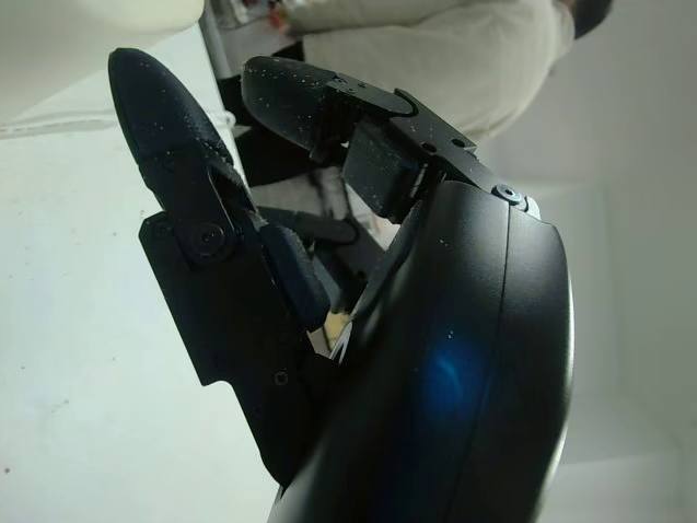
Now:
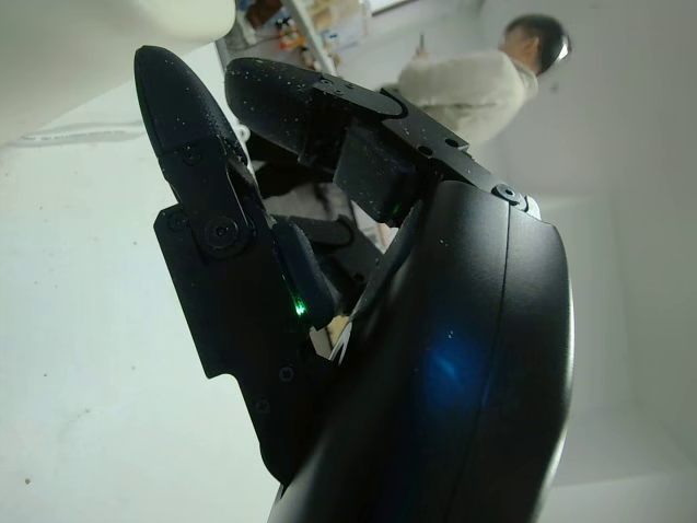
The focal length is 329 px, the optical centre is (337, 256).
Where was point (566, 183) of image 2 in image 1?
[561, 171]
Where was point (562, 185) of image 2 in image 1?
[558, 173]
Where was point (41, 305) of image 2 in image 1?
[16, 299]
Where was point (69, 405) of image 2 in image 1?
[48, 397]
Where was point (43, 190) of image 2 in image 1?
[16, 183]
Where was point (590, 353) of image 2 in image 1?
[582, 340]
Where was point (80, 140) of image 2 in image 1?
[55, 130]
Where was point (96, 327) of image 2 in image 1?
[75, 320]
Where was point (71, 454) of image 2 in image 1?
[52, 445]
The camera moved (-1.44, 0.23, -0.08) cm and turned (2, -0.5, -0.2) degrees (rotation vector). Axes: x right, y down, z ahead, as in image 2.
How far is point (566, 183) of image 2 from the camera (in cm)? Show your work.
Match in image 1: (561, 171)
Lens distortion: small
Corrected for the turn = (561, 171) rotated by (-2, 0.5, 0.2) degrees = (564, 183)
Shift in x = 564 − 566 = -2 px, too small to triangulate
Depth ≈ 236.3 cm
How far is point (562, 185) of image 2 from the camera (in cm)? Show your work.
Match in image 1: (558, 173)
Lens distortion: small
Corrected for the turn = (558, 173) rotated by (-2, 0.5, 0.2) degrees = (561, 185)
Shift in x = 561 − 562 = -1 px, too small to triangulate
Depth ≈ 237.9 cm
